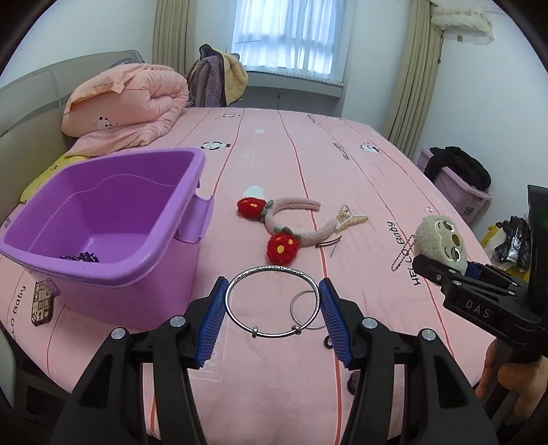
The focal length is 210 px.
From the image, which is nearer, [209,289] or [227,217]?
[209,289]

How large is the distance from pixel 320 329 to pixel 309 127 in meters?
1.126

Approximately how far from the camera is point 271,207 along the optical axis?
1.508 feet

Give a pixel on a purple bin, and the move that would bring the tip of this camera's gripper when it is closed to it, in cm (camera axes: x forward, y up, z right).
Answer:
[113,212], offset (21.5, 6.9, -33.8)

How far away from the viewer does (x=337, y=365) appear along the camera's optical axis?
0.795 ft

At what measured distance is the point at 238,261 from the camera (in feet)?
1.227

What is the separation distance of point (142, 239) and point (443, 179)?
180.9 centimetres

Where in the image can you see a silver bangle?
(236, 310)

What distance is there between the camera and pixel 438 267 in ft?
0.442

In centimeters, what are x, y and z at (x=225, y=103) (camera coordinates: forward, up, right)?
(152.4, 107.3, -42.1)

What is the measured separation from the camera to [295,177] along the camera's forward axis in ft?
2.076

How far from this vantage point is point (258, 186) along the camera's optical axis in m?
0.573

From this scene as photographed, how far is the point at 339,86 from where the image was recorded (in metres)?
2.044

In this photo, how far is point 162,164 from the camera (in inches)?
11.95

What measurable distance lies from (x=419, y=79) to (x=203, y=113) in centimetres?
235.3

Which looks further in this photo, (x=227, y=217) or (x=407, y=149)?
(x=407, y=149)

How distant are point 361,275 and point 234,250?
9.74 inches

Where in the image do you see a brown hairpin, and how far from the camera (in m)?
[331,243], 0.423 m

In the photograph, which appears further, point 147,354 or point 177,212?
point 177,212

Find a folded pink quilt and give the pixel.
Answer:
[127,103]

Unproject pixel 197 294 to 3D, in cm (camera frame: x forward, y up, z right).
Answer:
(31.2, -10.6, -12.5)
